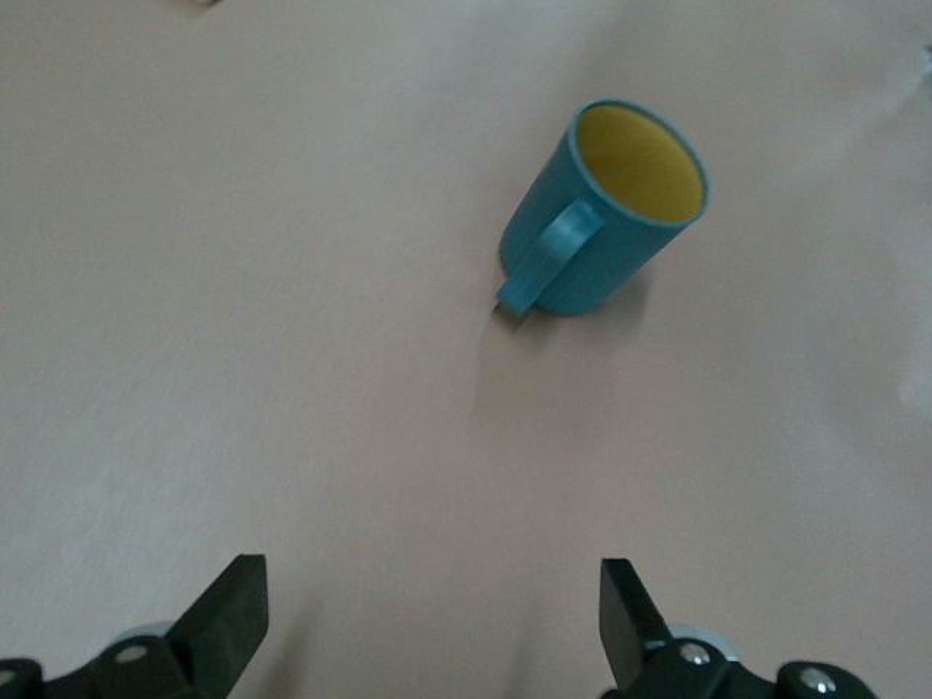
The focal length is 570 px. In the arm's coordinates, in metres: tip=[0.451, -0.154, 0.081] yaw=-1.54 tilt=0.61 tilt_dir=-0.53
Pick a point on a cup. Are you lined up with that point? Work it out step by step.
Cup: pixel (622, 182)
Spot straight below the gripper: (380, 581)
Gap right in the image ≈ 0.115 m
Gap up in the image ≈ 0.201 m
Image right, in the arm's axes = (cos(yaw), sin(yaw)) = (cos(-1.54), sin(-1.54)) = (0.031, -1.000)
Image up, in the arm's axes = (-sin(yaw), cos(yaw)) = (1.000, 0.031)
Move = gap right × image right + gap up × image up = 0.115 × (0.031, -1.000) + 0.201 × (1.000, 0.031) = (0.205, -0.109) m
Goal = tip + move = (0.451, -0.154) + (0.205, -0.109) = (0.656, -0.263) m
Distance to move = √(0.205² + (-0.109)²) = 0.232 m
Lined up (within 0.02 m)? 0.232 ≥ 0.02, so no
